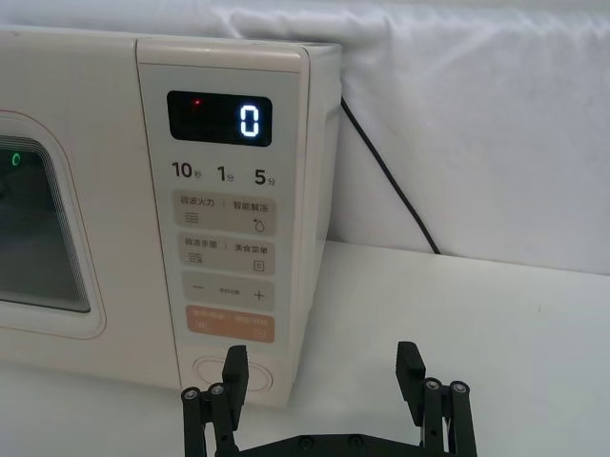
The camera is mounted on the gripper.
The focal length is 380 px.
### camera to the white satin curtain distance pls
42.4 cm.

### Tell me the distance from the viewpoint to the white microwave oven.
20.9 cm.

